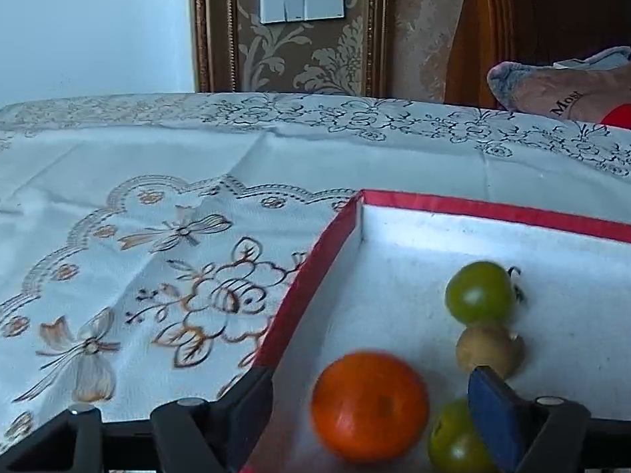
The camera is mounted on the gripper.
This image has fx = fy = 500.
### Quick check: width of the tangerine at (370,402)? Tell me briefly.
0.044 meters, roughly.

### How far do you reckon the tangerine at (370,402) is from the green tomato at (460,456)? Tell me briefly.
Close to 0.038 meters.

